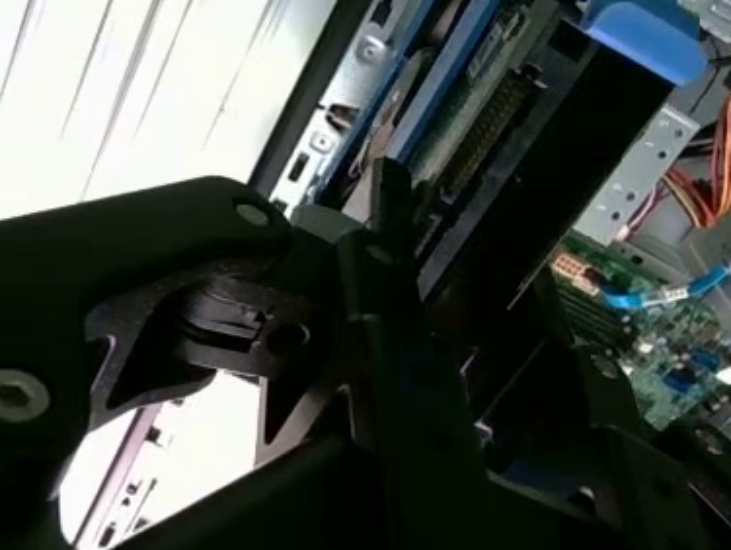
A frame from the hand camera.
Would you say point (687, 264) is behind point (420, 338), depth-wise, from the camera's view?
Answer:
Yes
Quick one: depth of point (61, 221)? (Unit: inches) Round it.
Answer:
4
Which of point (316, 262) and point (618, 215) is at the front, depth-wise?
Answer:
point (316, 262)
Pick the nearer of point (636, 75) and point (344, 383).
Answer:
point (344, 383)
